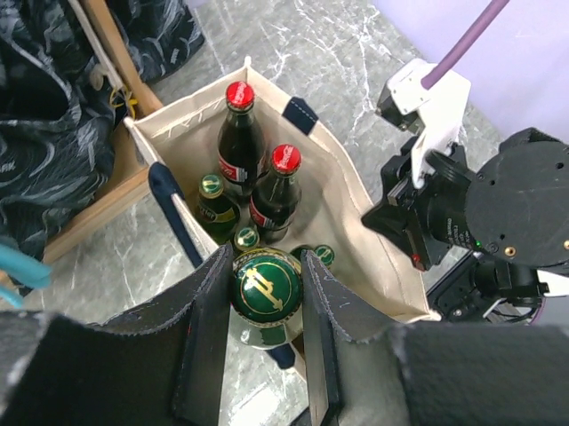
The estimated depth of the surface at (341,48) from the camera is 711 mm.
The surface at (35,56) is at a depth of 298 mm.
Measured point to point, the surface at (445,38) and the surface at (343,114) are 272 mm apart.
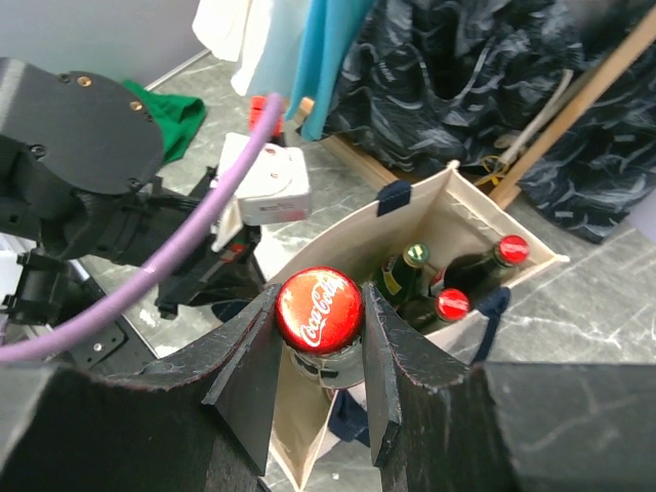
The estimated depth of the surface at (30,181) from the camera is 171 mm.
The surface at (357,227) is at a depth of 420 mm.
Measured point to point, the surface at (321,77) and the surface at (140,247) are 291 mm apart.
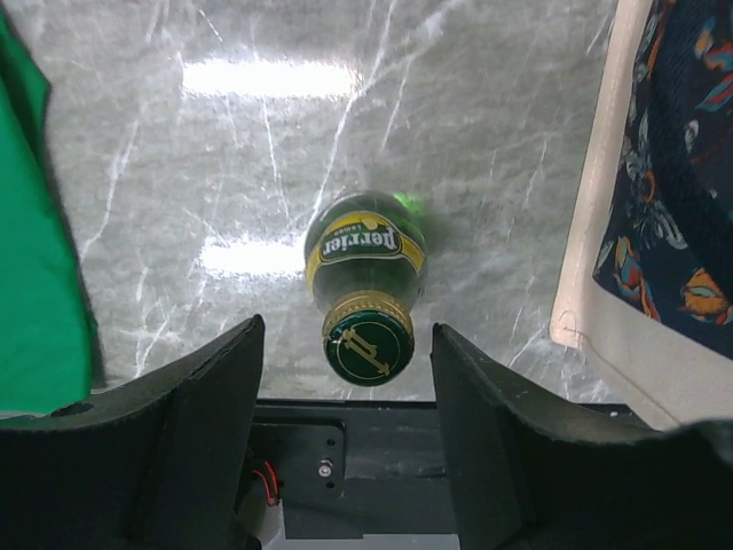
The estimated depth of the surface at (225,376) from the camera is 109 mm.
The surface at (61,24) is at a depth of 277 mm.
Measured point to point, the surface at (84,300) and the surface at (377,146) are 240 mm apart.
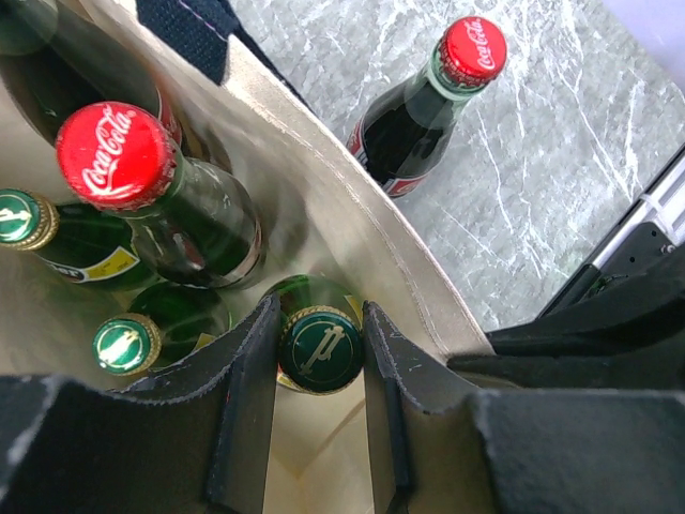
The estimated depth of the surface at (602,247) from the camera is 442 mm.
The surface at (200,455) is at a depth of 66 mm.
Measured point to point, the surface at (87,374) and the surface at (660,389) are 292 mm apart.
